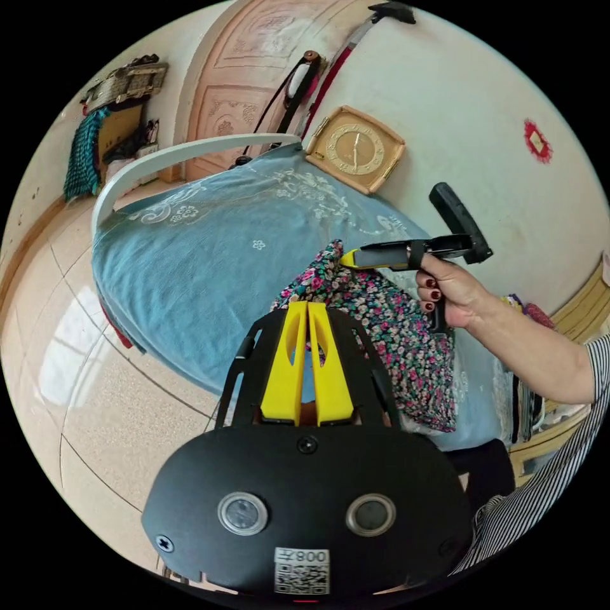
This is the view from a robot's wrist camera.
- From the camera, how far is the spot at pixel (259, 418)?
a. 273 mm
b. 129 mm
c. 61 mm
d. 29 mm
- c
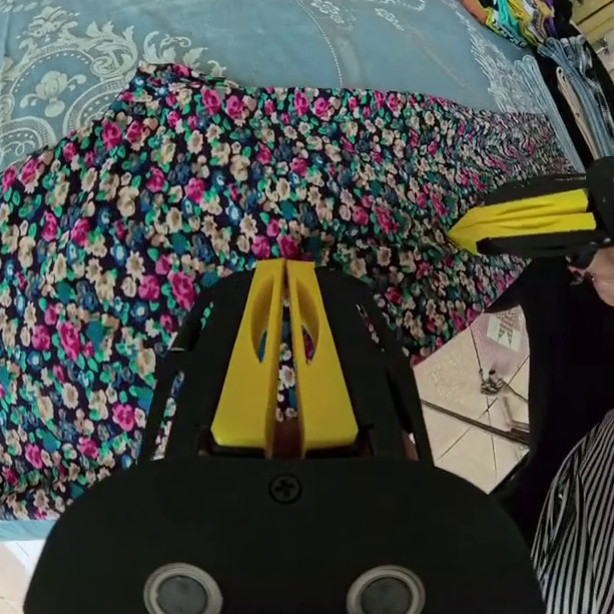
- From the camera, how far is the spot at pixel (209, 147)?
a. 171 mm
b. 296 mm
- a
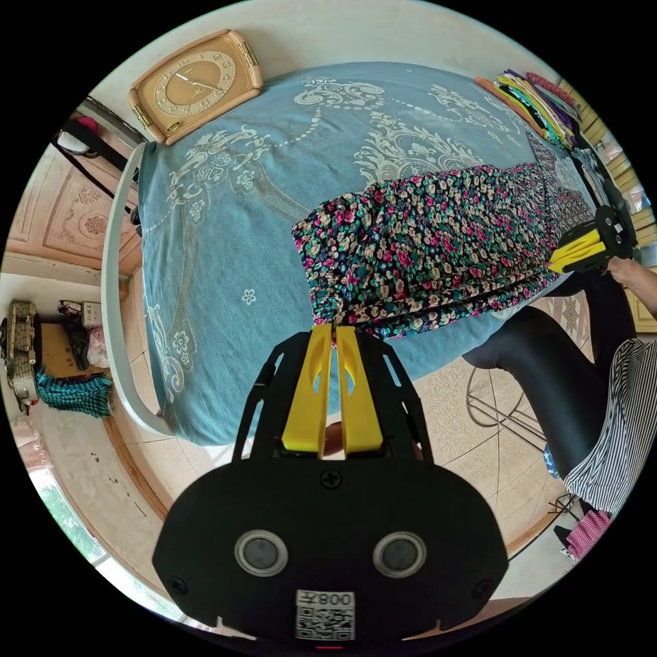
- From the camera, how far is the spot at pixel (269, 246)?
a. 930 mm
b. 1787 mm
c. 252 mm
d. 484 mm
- c
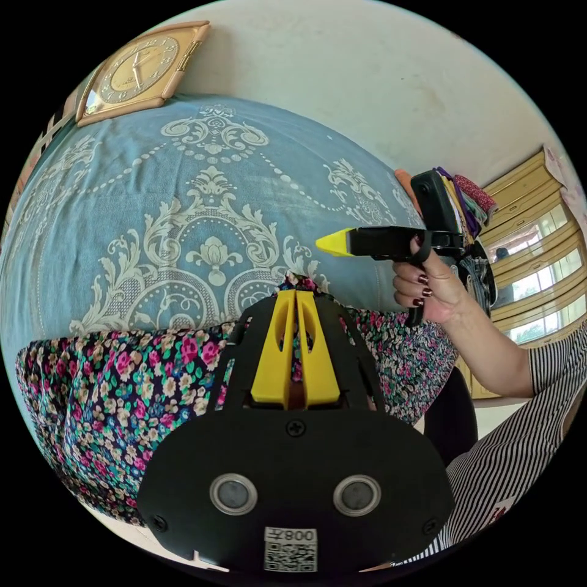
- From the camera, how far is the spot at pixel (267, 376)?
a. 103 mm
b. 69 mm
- b
